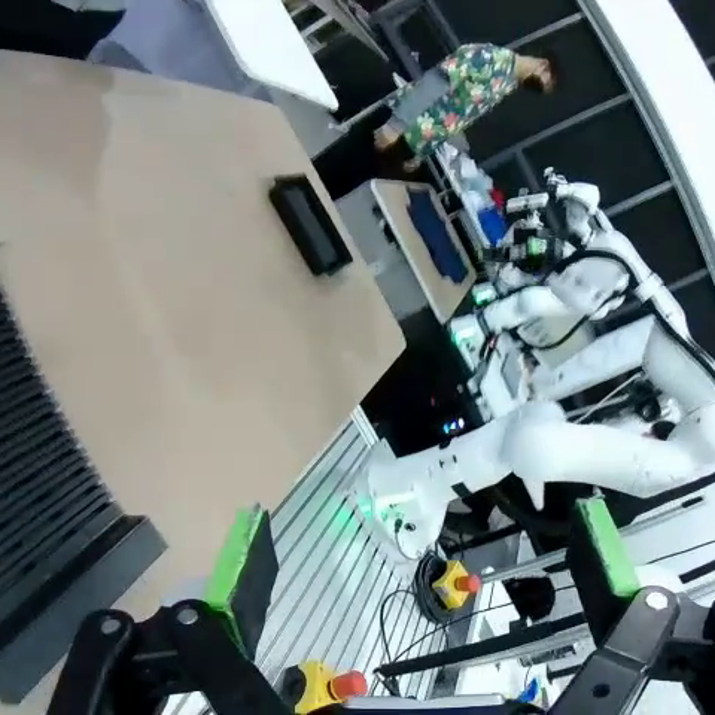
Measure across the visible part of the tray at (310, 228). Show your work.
Real span ≈ 19.0 cm
Edges: (281, 176), (336, 272)
Apparent span = sqrt((336 - 281)^2 + (272 - 176)^2) = 111 px
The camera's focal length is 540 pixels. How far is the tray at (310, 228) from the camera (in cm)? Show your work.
Depth = focal length * real span / apparent span = 540 * 19.0 / 111 = 92.4 cm
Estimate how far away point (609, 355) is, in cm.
420.2
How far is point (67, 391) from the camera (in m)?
0.367
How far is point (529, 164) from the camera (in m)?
4.518
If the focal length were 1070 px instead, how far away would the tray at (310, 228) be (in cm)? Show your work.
Depth = focal length * real span / apparent span = 1070 * 19.0 / 111 = 183.2 cm
